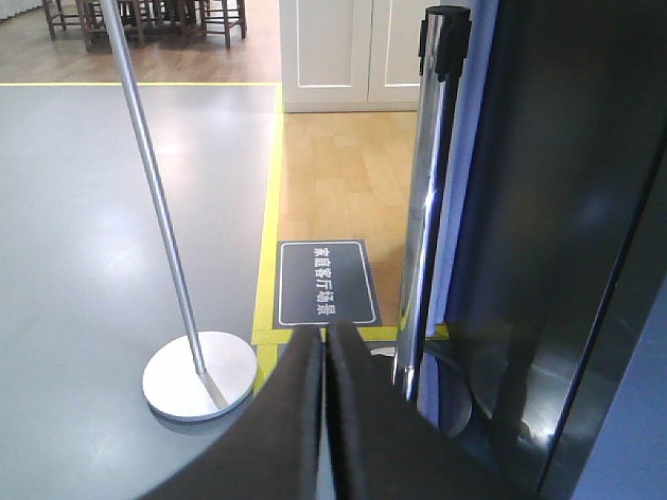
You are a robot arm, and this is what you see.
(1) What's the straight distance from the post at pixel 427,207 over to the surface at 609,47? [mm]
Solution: 374 millimeters
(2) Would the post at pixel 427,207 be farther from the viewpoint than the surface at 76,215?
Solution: no
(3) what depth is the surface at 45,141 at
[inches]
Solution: 105 inches
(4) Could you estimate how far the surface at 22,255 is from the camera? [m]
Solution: 1.81 meters
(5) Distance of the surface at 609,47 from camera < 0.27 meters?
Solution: no
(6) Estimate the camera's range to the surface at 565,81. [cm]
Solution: 77 centimeters
